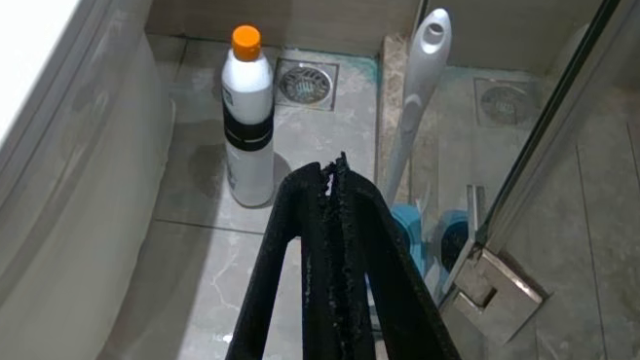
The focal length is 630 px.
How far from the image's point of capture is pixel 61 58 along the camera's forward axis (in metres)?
0.447

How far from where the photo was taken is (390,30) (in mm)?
1037

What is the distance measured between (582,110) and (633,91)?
0.028m

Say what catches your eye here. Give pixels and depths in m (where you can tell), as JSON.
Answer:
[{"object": "hinge", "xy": [496, 284], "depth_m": 0.483}, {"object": "glass shower door", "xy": [573, 89]}, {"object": "cleaner", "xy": [249, 120], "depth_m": 0.752}]

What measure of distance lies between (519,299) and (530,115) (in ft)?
0.445

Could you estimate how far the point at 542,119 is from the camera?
1.263 ft

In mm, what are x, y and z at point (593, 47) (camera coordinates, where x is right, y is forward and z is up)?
(137, 336, 67)

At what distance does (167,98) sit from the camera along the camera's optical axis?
38.61 inches

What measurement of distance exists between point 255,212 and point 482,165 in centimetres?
44.3

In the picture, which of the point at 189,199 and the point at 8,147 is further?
the point at 189,199

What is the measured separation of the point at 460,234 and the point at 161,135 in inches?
21.81

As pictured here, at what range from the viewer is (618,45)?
0.325m

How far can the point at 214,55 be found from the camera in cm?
105.9

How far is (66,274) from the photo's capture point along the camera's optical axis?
0.662m

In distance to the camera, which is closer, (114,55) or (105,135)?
(114,55)

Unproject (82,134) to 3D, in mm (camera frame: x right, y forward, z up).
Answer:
(-190, 489, 36)

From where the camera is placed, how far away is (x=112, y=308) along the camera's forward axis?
77.0cm

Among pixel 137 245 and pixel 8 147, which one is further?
pixel 137 245
